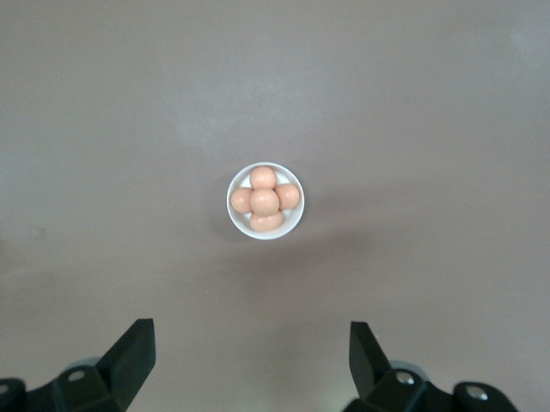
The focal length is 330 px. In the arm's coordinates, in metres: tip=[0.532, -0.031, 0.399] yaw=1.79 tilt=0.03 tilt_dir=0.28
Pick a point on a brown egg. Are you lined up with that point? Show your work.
Brown egg: pixel (262, 223)
Going straight down, the gripper lands at: (267, 212)
Error right in the image ≈ -0.008 m
Error up in the image ≈ -0.018 m
Image right, in the arm's axes = (cos(yaw), sin(yaw)) = (cos(1.79), sin(1.79)) = (-0.217, 0.976)
Image up, in the arm's axes = (-sin(yaw), cos(yaw)) = (-0.976, -0.217)
Move = error right × image right + error up × image up = -0.008 × (-0.217, 0.976) + (-0.018) × (-0.976, -0.217) = (0.019, -0.004) m
Goal = tip + move = (0.532, -0.031) + (0.019, -0.004) = (0.551, -0.035) m
Distance to move = √(0.019² + (-0.004)²) = 0.019 m
Lined up (within 0.02 m)? 0.019 < 0.02, so yes
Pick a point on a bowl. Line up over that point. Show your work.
Bowl: pixel (285, 176)
Going straight down, the gripper lands at: (267, 212)
Error right in the image ≈ 0.029 m
Error up in the image ≈ 0.054 m
Image right, in the arm's axes = (cos(yaw), sin(yaw)) = (cos(1.79), sin(1.79)) = (-0.217, 0.976)
Image up, in the arm's axes = (-sin(yaw), cos(yaw)) = (-0.976, -0.217)
Move = error right × image right + error up × image up = 0.029 × (-0.217, 0.976) + 0.054 × (-0.976, -0.217) = (-0.059, 0.017) m
Goal = tip + move = (0.532, -0.031) + (-0.059, 0.017) = (0.473, -0.014) m
Distance to move = √((-0.059)² + 0.017²) = 0.061 m
Lined up before moving (within 0.02 m)? 0.061 ≥ 0.02, so no
